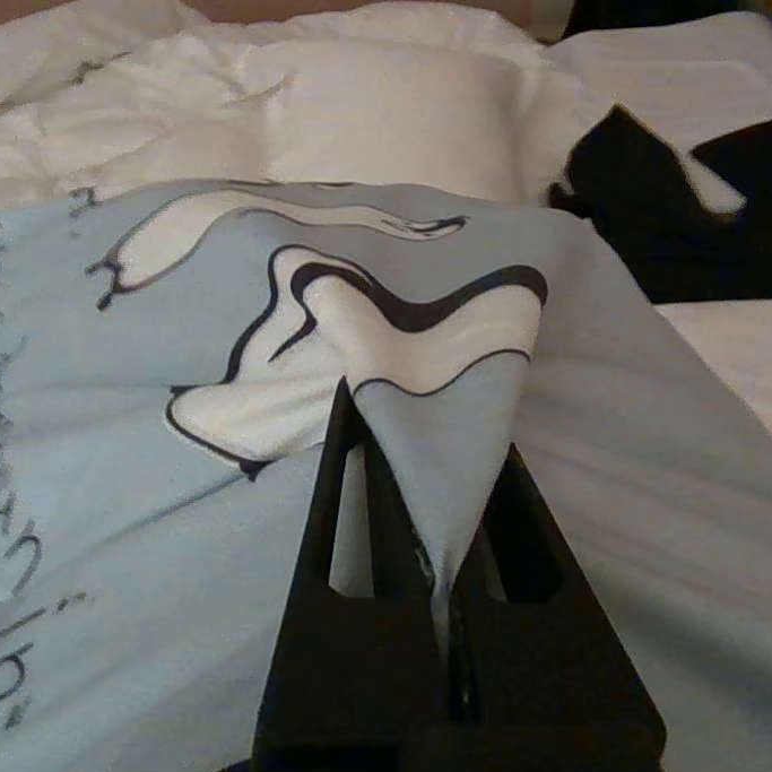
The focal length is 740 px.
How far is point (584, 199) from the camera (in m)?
1.01
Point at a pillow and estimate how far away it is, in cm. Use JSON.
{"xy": [389, 111], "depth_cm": 103.0}
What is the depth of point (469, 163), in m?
0.97
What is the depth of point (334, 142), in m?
0.98
